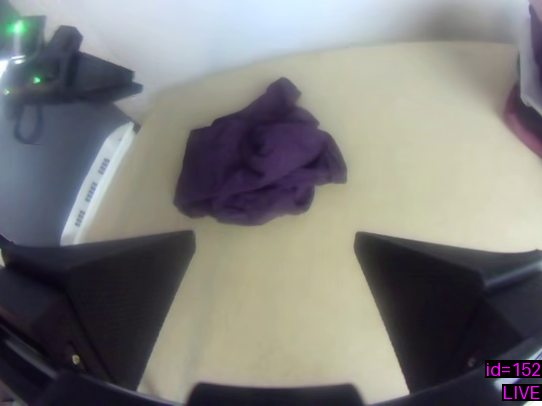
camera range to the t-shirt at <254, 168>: 0.333 meters.
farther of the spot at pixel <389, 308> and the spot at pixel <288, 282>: The spot at pixel <288, 282>.
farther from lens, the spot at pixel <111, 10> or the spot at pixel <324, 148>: The spot at pixel <111, 10>.
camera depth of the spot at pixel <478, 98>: 0.258 meters.
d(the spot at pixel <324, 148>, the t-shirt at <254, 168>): 0.094 meters.
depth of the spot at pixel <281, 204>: 0.331 meters.
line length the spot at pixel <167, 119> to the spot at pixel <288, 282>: 0.613 meters.
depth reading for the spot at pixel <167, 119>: 0.695 meters.
